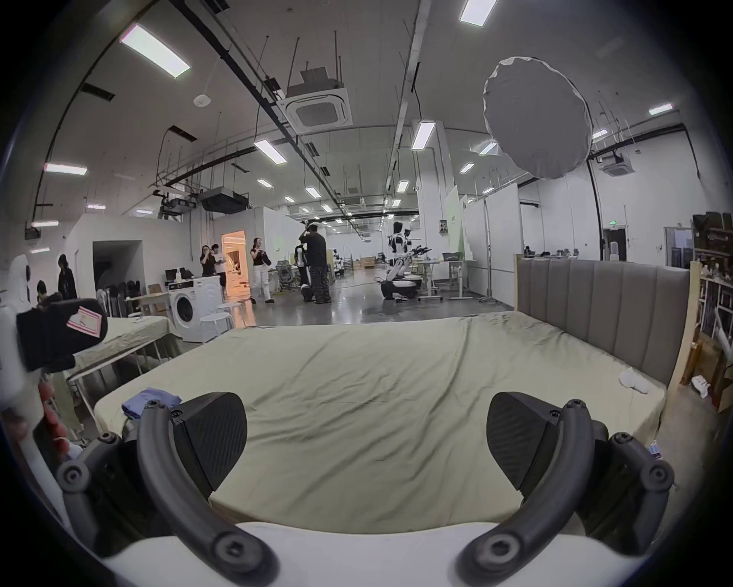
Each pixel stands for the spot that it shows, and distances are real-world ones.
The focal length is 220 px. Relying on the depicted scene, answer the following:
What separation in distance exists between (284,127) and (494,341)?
4902 mm

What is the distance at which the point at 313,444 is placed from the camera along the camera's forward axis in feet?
1.300

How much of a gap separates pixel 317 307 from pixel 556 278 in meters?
4.063

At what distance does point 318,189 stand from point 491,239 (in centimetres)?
716.8

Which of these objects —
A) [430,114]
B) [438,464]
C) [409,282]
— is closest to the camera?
[438,464]

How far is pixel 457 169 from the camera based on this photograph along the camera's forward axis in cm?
774.3

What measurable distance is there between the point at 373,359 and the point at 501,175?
1075.2 centimetres

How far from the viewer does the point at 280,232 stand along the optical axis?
807.1 cm

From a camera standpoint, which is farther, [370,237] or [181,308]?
[370,237]

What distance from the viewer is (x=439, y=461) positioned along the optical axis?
325mm

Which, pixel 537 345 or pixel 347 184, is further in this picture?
pixel 347 184

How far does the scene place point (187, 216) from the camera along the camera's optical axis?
6008 millimetres

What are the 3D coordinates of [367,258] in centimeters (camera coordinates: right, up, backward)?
(5.4, 139.9, -840.8)

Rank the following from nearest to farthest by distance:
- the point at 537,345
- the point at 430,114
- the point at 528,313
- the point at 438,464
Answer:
the point at 438,464 < the point at 537,345 < the point at 528,313 < the point at 430,114

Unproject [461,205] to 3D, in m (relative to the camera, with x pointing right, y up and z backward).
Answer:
(1.795, 1.675, -3.649)

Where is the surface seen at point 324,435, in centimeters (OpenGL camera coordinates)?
(-9.7, -32.5, -42.5)

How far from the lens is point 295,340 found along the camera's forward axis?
110.0cm

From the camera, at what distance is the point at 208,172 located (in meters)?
5.896

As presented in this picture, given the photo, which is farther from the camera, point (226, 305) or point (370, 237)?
point (370, 237)

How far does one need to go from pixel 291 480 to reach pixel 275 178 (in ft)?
32.764

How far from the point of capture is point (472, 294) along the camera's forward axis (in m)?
4.147

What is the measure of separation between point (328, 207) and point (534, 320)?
8727 millimetres

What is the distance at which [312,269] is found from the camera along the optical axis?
4564mm
